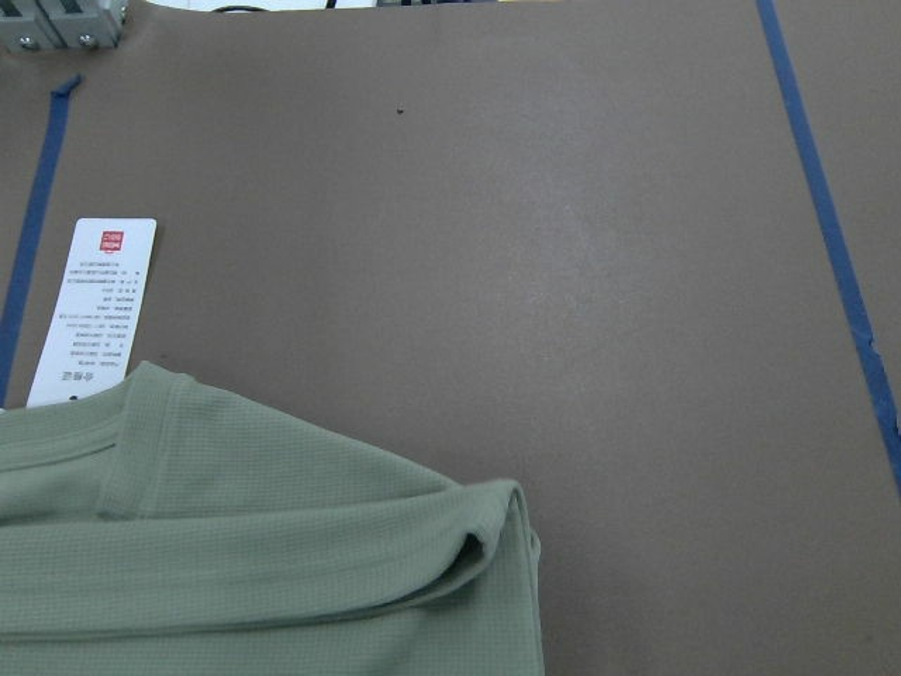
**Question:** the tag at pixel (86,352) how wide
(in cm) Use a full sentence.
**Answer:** Side to side, the width of the tag at pixel (86,352) is about 4.1 cm.

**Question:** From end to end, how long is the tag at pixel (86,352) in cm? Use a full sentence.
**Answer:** The span of the tag at pixel (86,352) along its longest direction is 9.3 cm.

